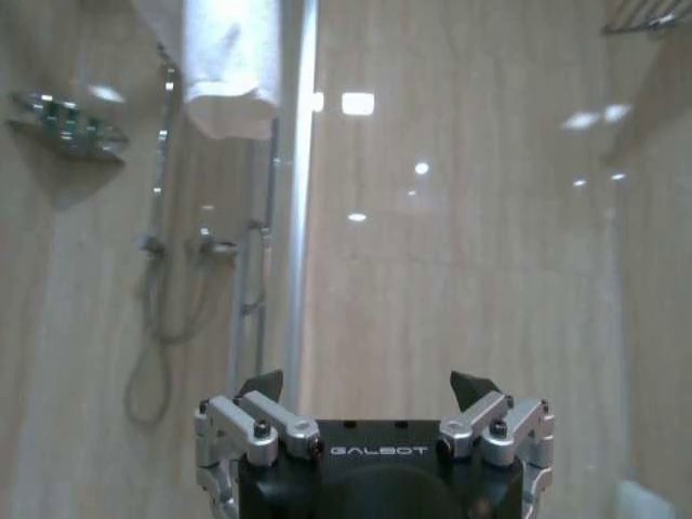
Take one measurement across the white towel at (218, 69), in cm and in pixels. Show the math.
Real size ≈ 13.1 cm
Edge pixels: (183, 69), (279, 69)
Size in pixels = 279 − 183 = 96 px
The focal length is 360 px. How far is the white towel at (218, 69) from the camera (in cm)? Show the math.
Distance = focal length × real size / size in pixels = 360 × 13.1 / 96 = 49.1 cm
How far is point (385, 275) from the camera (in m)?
1.167
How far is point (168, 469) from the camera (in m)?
1.067
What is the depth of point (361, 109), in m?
1.244
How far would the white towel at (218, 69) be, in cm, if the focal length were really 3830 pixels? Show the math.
Distance = focal length × real size / size in pixels = 3830 × 13.1 / 96 = 522.6 cm
